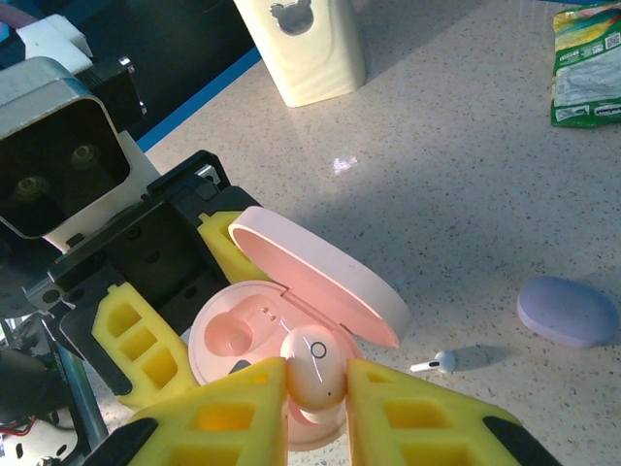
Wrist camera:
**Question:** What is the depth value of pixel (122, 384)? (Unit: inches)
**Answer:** 4.6 inches

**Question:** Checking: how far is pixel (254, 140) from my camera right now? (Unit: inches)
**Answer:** 20.4 inches

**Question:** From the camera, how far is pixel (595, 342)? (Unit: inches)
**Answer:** 9.6 inches

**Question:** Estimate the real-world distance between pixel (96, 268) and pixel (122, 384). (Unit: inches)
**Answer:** 1.9 inches

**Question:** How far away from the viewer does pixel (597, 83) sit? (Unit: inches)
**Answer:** 14.2 inches

